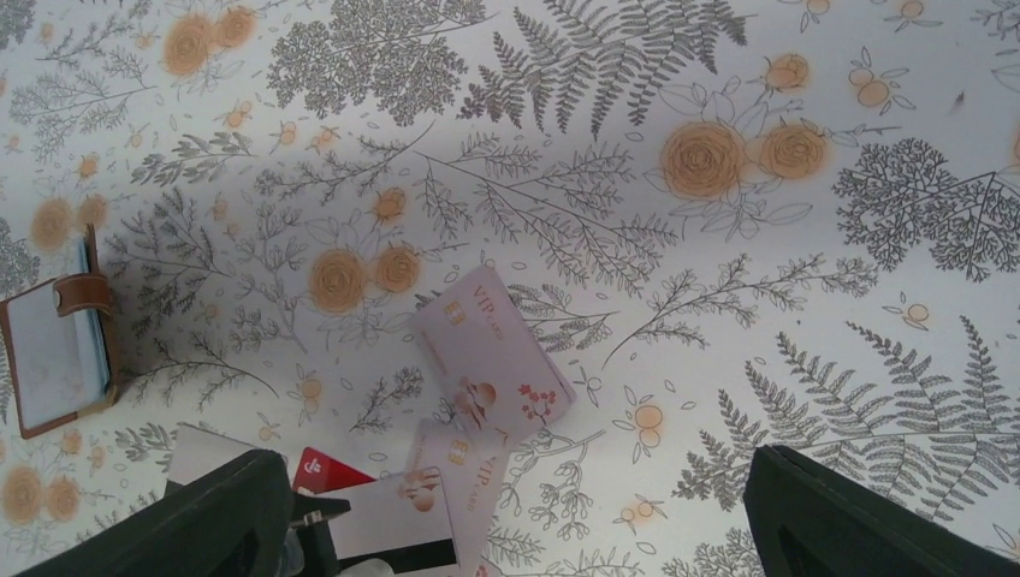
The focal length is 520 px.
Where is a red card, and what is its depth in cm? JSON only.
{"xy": [324, 475], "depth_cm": 29.7}
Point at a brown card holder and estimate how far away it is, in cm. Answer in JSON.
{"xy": [79, 289], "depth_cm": 29.0}
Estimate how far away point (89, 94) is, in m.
0.391
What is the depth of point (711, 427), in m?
0.242
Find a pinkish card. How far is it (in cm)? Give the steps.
Pixel: (508, 390)
Endpoints: (442, 293), (534, 432)
Apparent span = √((534 − 442)² + (432 − 293)²) = 167 px
True span ≈ 8.9 cm
Depth = focal length × true span / apparent span = 520 × 8.9 / 167 = 27.7 cm
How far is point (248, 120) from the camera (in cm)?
34.3
